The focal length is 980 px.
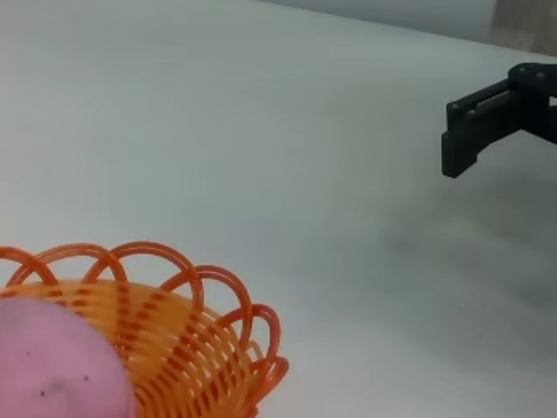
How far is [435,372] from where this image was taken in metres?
0.38

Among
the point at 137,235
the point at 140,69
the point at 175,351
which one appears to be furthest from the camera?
the point at 140,69

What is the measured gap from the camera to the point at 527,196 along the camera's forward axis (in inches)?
21.20

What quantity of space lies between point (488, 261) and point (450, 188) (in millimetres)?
81

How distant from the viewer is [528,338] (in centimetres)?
40.8

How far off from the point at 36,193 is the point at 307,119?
0.646 ft

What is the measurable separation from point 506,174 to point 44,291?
12.05 inches

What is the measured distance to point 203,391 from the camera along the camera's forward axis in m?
0.33

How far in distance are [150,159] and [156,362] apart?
0.21 meters

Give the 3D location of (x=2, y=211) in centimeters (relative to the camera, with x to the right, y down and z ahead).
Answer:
(-13.2, 0.1, 46.7)

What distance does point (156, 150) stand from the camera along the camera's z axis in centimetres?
55.1

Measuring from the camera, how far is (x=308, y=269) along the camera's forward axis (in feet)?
1.45

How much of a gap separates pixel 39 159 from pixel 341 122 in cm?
19.4

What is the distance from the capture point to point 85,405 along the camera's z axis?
0.27m

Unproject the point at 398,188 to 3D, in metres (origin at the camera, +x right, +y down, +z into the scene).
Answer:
(0.065, -0.011, 0.532)

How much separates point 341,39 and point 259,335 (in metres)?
0.45

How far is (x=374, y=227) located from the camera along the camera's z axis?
486 millimetres

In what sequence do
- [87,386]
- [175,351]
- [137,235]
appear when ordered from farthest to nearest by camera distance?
[137,235] > [175,351] > [87,386]

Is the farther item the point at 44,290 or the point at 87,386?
the point at 44,290

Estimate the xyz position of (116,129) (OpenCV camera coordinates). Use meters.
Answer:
(-0.096, -0.047, 0.573)

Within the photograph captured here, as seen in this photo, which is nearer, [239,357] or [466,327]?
[239,357]

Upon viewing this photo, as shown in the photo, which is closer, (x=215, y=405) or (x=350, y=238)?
(x=215, y=405)

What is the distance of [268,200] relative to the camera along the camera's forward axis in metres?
0.50
